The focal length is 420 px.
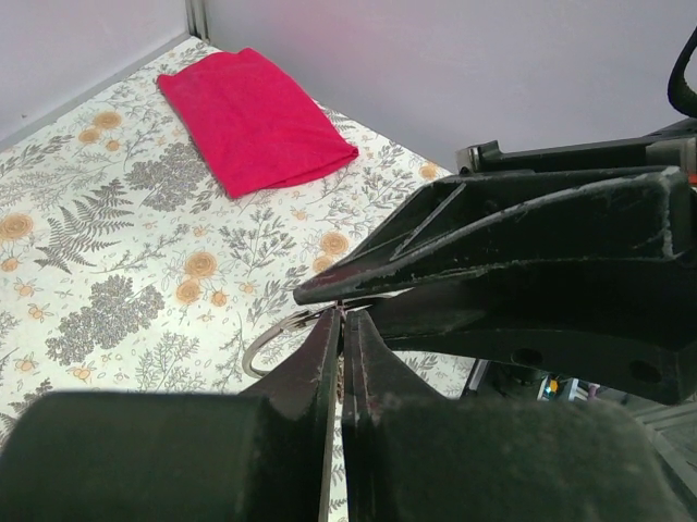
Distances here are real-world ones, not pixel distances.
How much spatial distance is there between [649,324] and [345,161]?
599 mm

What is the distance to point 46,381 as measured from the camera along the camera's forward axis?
0.447m

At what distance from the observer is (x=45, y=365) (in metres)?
0.454

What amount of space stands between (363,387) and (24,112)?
2.522 feet

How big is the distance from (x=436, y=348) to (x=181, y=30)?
877 millimetres

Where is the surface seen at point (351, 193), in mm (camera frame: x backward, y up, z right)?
(-655, 114, 0)

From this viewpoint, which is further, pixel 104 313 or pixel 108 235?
pixel 108 235

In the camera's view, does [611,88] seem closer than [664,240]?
No

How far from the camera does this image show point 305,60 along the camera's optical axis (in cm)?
76.0

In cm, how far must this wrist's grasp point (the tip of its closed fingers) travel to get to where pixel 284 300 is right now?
40.3

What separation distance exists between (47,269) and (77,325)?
90 millimetres

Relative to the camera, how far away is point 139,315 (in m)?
0.500

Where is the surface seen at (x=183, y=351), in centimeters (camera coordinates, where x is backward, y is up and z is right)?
(-48.8, -9.8, -19.4)

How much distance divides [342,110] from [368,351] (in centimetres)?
76.6

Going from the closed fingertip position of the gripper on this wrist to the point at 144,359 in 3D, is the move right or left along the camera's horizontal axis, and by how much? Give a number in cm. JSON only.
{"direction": "left", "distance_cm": 23.0}

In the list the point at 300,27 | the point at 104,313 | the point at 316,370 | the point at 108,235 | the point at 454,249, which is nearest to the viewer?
the point at 316,370

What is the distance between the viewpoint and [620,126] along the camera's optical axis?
23.05 inches

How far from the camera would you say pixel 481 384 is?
0.527 metres

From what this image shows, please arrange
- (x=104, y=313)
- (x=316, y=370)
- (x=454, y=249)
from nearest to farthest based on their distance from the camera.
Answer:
(x=316, y=370) → (x=454, y=249) → (x=104, y=313)

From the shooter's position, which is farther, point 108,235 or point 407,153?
point 407,153

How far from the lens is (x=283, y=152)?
65.0 cm

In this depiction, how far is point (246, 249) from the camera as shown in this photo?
57.1cm

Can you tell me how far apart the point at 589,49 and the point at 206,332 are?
1.971 ft

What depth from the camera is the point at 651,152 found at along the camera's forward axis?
0.399 ft

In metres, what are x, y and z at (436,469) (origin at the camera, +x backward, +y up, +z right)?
(-0.030, -0.014, 0.006)

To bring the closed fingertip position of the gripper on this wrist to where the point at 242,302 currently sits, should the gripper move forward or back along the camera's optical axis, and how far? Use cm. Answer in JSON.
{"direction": "forward", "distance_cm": 38.2}

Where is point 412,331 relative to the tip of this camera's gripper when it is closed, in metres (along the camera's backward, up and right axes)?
(-0.001, -0.004, 0.025)
